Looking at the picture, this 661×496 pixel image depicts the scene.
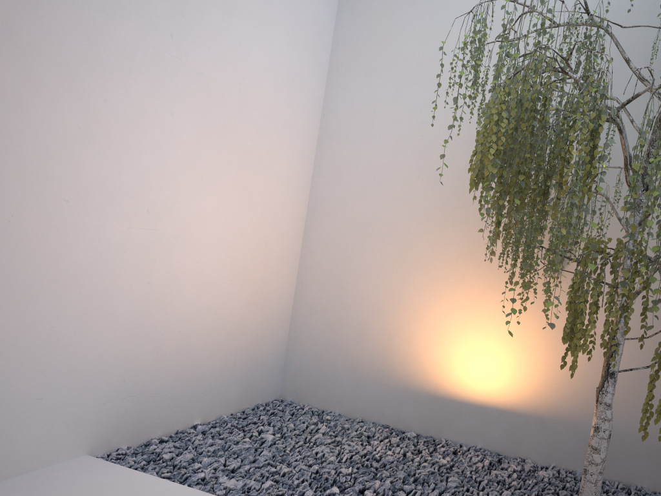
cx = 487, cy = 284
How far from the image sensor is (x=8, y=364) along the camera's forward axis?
2.24 m

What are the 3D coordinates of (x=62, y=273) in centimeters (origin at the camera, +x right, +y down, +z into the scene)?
(-185, -5, 239)

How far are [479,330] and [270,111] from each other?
1.97m

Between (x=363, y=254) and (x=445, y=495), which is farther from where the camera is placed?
(x=363, y=254)

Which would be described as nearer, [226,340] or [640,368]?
[640,368]

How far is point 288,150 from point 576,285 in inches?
99.4

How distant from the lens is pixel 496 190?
7.25 feet

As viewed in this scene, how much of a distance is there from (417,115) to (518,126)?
1.92 metres

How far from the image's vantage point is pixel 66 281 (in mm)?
2415

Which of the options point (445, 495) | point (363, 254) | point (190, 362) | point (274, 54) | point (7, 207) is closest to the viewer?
point (7, 207)

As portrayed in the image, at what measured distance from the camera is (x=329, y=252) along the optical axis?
156 inches

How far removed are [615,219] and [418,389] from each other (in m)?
1.73

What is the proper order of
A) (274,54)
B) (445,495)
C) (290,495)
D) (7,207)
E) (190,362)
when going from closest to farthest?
(7,207), (290,495), (445,495), (190,362), (274,54)

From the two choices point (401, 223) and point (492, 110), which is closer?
point (492, 110)

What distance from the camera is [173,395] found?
10.2 ft

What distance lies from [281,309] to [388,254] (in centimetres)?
88

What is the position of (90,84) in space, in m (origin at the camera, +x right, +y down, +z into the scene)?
(-1.73, -0.87, 2.37)

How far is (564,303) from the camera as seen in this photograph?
3.49 meters

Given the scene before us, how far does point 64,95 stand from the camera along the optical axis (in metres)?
2.27

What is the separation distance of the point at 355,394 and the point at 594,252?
2.36 metres

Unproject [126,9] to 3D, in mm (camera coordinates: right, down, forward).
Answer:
(-1643, -1250, 2465)

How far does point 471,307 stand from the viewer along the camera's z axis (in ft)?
12.0

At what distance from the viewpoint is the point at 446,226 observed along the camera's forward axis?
3710 millimetres
